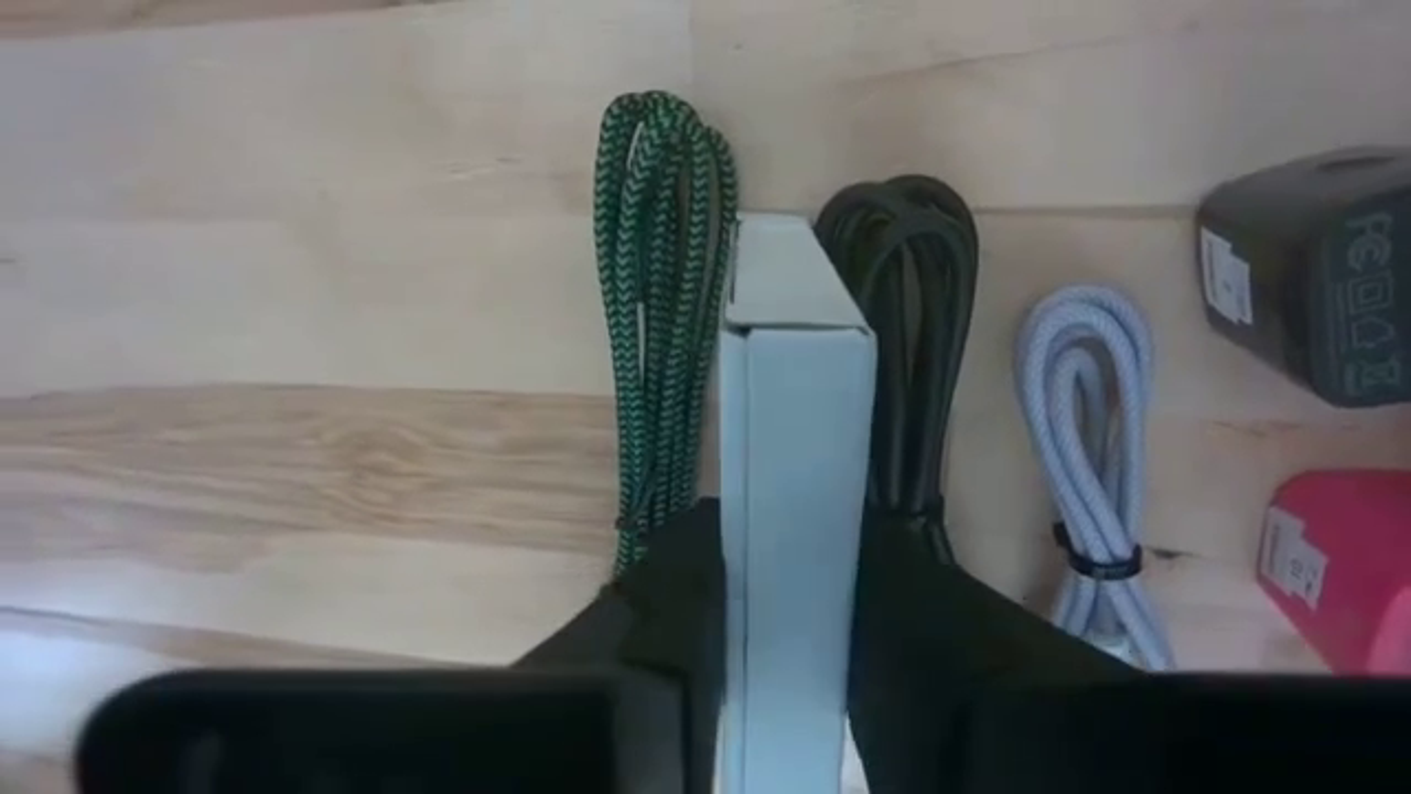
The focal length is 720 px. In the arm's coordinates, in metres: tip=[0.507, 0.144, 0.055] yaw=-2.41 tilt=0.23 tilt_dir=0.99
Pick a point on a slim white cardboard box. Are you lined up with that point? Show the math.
Slim white cardboard box: at (790, 453)
Where the gripper would land: (778, 522)
Error right in the image ≈ 0.003 m
Error up in the image ≈ 0.028 m
Image right, in the arm's axes = (cos(yaw), sin(yaw)) = (cos(-2.41), sin(-2.41)) = (-0.744, -0.668)
Image up, in the arm's axes = (-sin(yaw), cos(yaw)) = (0.668, -0.744)
Move = error right × image right + error up × image up = 0.003 × (-0.744, -0.668) + 0.028 × (0.668, -0.744) = (0.016, -0.023) m
Goal = tip + move = (0.507, 0.144) + (0.016, -0.023) = (0.523, 0.121) m
Length of the move = √(0.016² + (-0.023)²) = 0.028 m
Lined up (within 0.02 m)? 0.028 ≥ 0.02, so no
